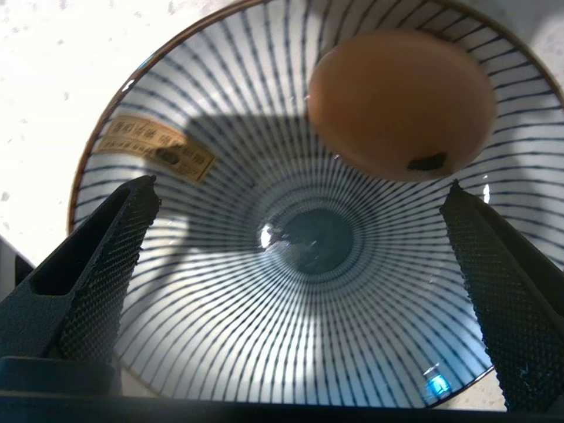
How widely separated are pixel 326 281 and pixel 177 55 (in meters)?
0.113

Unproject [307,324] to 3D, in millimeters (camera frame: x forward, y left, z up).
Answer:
(180, -12, -53)

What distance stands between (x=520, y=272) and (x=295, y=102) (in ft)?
0.298

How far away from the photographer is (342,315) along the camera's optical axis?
0.592 ft

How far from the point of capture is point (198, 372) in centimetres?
16.9

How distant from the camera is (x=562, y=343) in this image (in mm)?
74

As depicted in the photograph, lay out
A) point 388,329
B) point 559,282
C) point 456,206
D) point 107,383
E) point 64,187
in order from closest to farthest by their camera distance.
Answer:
point 107,383 → point 559,282 → point 456,206 → point 64,187 → point 388,329

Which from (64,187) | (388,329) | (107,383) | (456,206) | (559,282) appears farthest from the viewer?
(388,329)

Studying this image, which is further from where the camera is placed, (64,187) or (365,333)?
(365,333)

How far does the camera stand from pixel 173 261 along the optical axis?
0.518 ft

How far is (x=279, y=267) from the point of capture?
0.172 m

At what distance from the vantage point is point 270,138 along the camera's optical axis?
0.146 m

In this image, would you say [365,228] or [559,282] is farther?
[365,228]

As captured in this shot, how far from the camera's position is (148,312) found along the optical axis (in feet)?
0.519

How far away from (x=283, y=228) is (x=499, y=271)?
0.089 m

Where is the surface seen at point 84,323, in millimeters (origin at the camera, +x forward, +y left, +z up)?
(79, 42, -24)

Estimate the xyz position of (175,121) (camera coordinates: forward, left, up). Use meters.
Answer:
(0.137, 0.039, 0.033)

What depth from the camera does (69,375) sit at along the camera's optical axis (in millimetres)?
60

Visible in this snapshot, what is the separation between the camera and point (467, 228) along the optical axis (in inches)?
4.37

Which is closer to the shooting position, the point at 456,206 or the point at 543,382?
the point at 543,382

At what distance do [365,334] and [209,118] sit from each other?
12.2 centimetres

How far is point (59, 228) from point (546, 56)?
21.0 cm

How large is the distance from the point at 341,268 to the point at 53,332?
0.418ft
